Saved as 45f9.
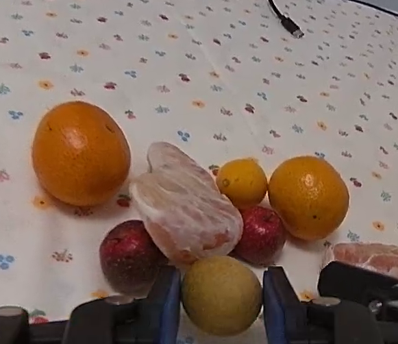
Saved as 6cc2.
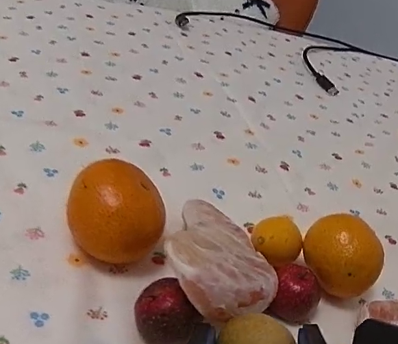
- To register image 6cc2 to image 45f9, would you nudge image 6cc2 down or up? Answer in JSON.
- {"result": "up"}
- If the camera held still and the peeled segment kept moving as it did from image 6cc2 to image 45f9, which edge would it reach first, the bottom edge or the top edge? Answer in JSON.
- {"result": "the top edge"}
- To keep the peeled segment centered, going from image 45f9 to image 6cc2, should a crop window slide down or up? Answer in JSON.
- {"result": "down"}
